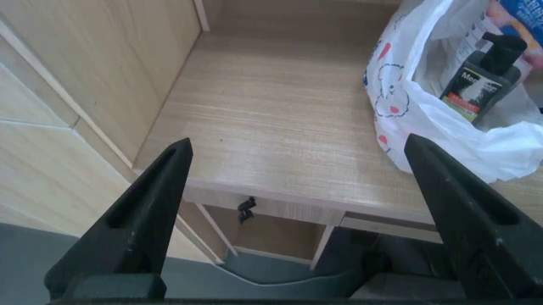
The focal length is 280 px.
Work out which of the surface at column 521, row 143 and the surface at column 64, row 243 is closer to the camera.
surface at column 521, row 143
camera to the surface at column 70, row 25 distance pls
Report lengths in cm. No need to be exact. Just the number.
24
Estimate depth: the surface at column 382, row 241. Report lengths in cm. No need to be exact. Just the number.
90
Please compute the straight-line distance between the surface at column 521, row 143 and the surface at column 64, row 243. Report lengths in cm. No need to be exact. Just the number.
125
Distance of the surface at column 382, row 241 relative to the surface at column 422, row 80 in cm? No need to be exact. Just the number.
64
